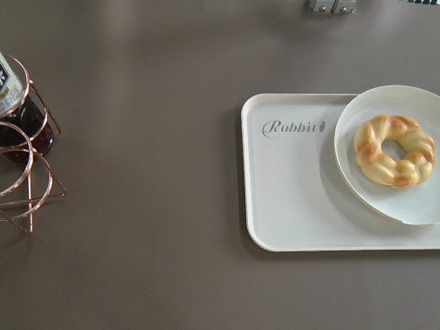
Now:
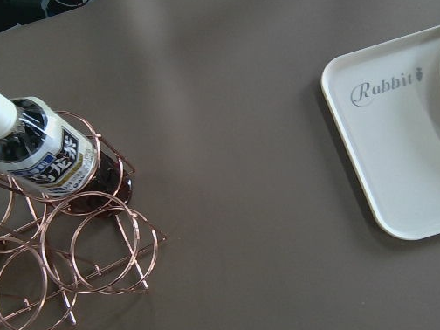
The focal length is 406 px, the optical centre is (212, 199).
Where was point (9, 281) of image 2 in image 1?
out of view
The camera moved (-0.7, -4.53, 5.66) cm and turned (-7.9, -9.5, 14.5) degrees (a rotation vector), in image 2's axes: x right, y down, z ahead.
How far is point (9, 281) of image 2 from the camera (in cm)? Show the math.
Same point in image 1: out of view, so can't triangulate
Depth by eye ≈ 45.9 cm
